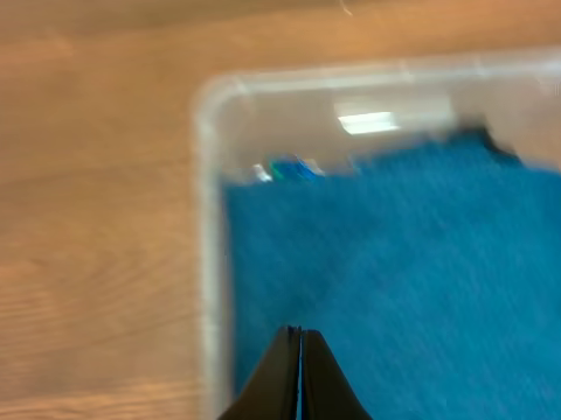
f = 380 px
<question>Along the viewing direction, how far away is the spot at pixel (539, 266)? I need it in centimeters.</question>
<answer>25.4 centimeters, roughly.</answer>
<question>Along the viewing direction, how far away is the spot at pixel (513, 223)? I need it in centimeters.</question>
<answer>26.1 centimeters, roughly.</answer>
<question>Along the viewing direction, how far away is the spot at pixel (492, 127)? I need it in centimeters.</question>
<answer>29.2 centimeters, roughly.</answer>
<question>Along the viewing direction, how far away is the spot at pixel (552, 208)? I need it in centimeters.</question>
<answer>26.0 centimeters, roughly.</answer>
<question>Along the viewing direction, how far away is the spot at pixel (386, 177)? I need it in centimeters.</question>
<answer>27.7 centimeters, roughly.</answer>
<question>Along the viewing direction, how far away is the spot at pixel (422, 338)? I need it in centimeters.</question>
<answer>25.0 centimeters, roughly.</answer>
